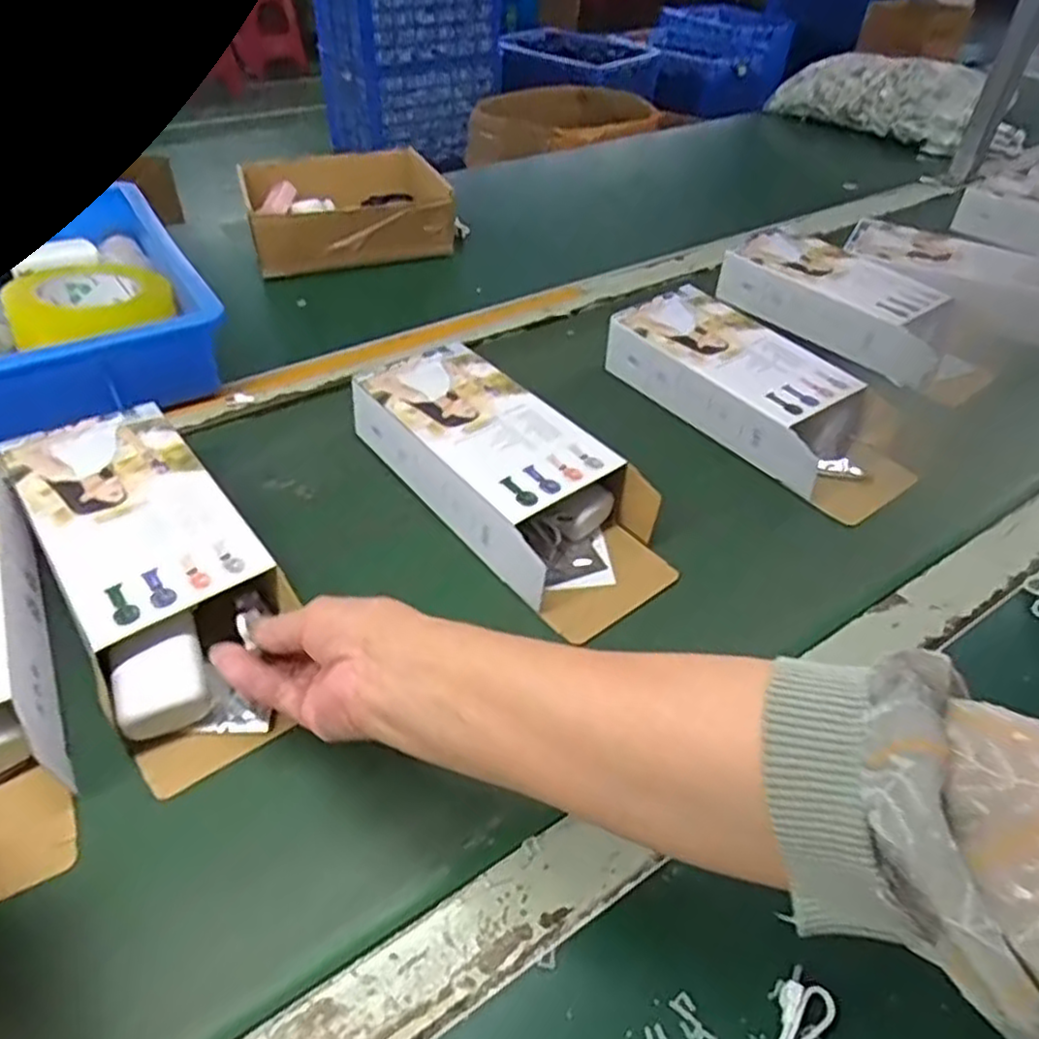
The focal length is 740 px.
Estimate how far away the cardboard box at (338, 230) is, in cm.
83.4
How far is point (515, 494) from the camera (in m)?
0.482
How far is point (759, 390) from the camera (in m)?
0.565
